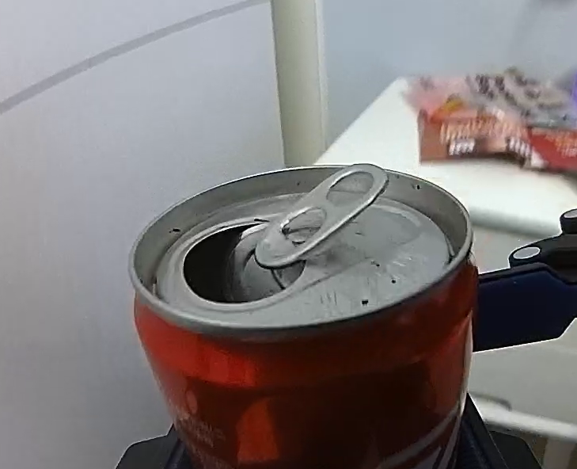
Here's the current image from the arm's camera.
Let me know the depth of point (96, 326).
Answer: About 0.394 metres.
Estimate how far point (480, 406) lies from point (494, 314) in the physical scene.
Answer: About 0.463 metres.
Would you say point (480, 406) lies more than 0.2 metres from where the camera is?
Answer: Yes.
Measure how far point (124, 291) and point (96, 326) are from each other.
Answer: About 0.045 metres.
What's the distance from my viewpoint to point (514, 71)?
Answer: About 0.610 metres.
